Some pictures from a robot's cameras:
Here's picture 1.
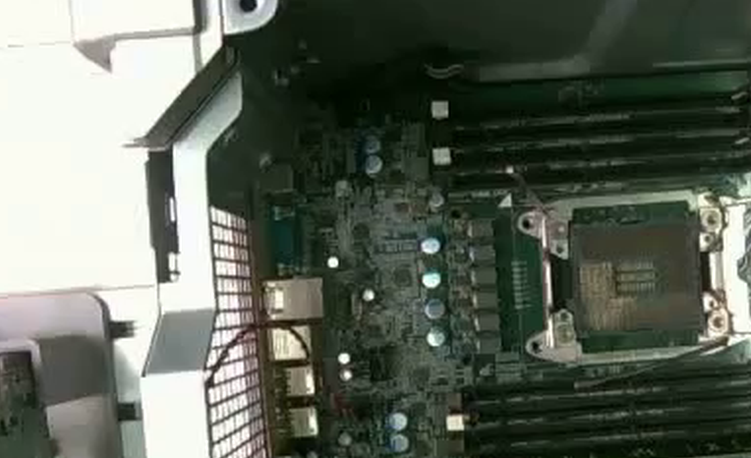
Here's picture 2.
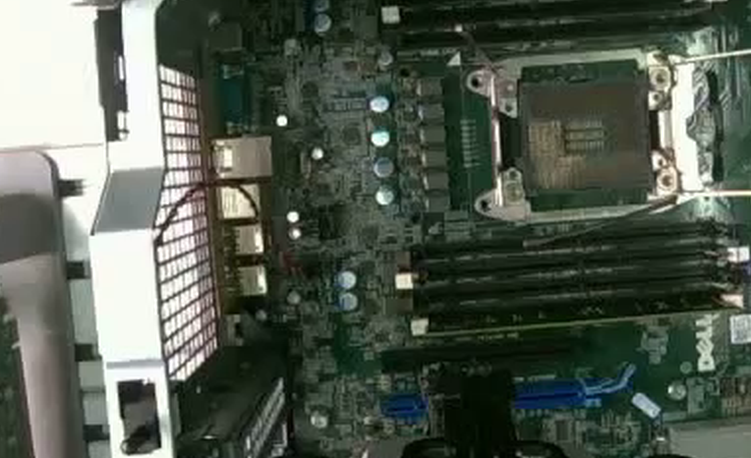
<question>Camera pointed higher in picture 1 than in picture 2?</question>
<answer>yes</answer>
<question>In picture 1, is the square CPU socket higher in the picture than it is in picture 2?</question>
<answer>no</answer>
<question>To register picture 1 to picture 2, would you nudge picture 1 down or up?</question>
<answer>up</answer>
